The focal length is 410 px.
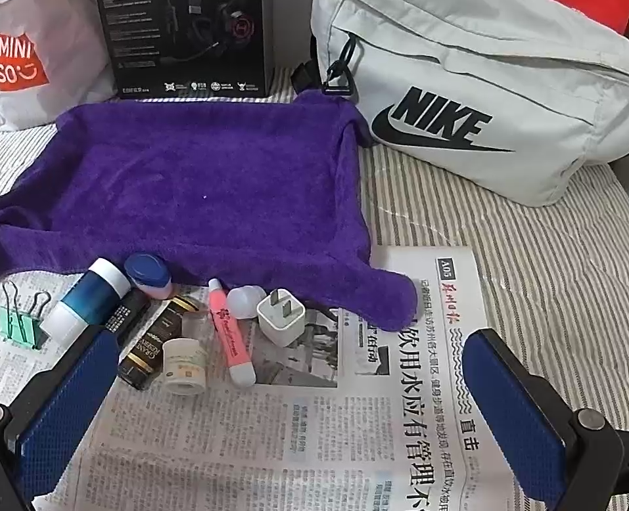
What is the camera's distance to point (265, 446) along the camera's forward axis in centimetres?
23.2

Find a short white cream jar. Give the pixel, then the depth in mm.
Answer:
[185,364], 239 mm

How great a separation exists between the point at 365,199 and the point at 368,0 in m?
0.192

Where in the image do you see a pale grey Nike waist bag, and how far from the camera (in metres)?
(486, 81), 0.316 metres

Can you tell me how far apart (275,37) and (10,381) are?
0.522 metres

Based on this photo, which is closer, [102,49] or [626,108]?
[626,108]

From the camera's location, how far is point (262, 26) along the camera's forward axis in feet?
1.333

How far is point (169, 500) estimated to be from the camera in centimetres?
20.3

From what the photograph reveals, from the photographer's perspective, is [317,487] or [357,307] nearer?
[317,487]

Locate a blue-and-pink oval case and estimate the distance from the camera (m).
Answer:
(148, 275), 0.274 m

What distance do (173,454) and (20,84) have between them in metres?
0.454

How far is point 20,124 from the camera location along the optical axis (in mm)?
431

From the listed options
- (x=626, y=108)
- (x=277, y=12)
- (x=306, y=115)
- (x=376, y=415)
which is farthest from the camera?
(x=277, y=12)

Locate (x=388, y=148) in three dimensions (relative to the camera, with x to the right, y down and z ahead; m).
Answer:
(0.081, -0.115, 0.425)

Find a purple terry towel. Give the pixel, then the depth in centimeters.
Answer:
(191, 188), 37.0 centimeters

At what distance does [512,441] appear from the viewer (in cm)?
7.9

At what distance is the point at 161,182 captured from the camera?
37.2 centimetres

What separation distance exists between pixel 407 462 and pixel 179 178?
320 millimetres

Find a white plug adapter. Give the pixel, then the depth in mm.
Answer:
(280, 314), 266 mm

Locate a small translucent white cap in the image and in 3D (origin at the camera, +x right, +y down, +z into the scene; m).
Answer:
[244, 301], at (-0.047, 0.032, 0.273)

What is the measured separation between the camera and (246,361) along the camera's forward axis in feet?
0.854

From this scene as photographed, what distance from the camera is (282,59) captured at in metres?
0.533

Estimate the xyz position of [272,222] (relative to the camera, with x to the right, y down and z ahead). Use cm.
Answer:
(-3.6, -2.8, 34.6)
